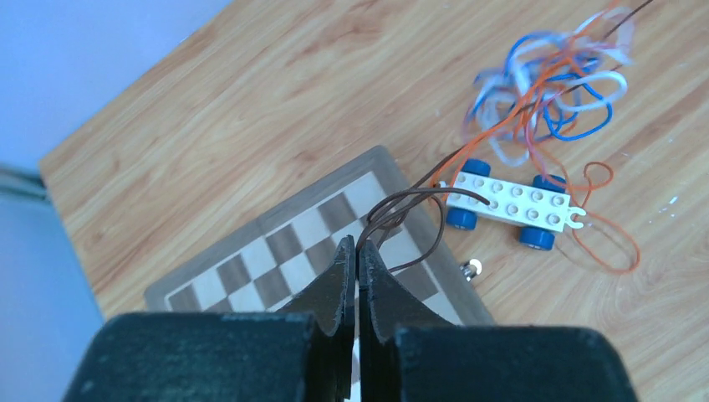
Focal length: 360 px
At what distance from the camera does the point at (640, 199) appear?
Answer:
I'd say 0.313 m.
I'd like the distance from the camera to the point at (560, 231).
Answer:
About 0.289 m from the camera.
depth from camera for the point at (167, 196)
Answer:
That's 0.416 m.
